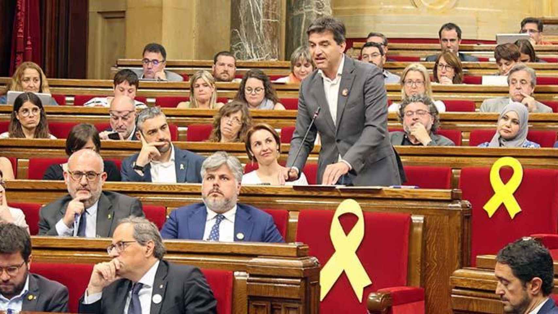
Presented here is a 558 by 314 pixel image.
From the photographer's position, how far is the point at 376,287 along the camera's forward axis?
8.47m

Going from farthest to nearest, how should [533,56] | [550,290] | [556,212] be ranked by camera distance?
[533,56] > [556,212] > [550,290]

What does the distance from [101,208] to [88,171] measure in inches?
6.6

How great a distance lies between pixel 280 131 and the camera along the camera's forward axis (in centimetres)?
1417

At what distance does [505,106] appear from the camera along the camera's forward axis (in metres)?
12.6

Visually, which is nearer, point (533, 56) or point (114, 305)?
point (114, 305)

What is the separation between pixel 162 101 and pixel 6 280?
31.5ft

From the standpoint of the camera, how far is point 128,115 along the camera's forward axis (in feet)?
45.1

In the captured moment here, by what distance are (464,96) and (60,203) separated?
6.98 metres

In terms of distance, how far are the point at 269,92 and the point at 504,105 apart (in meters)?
1.61

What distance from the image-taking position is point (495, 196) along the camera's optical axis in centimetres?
1062

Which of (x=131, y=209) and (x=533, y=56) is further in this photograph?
(x=533, y=56)

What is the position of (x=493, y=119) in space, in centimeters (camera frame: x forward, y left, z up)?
(1390, -130, 23)

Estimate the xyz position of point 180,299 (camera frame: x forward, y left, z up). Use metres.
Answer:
(7.35, 0.32, -0.46)

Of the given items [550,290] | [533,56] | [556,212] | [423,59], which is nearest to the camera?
[550,290]

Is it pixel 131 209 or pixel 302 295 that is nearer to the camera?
pixel 302 295

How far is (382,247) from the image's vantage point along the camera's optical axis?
333 inches

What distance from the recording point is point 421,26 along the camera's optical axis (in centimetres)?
2541

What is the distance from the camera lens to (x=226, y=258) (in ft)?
24.9

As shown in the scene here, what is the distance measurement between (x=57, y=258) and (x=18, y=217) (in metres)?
1.59

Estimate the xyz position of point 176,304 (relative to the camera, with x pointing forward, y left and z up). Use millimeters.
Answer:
(7359, 332, -476)

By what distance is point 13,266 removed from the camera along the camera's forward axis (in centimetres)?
742

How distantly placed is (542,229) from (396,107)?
4.51m
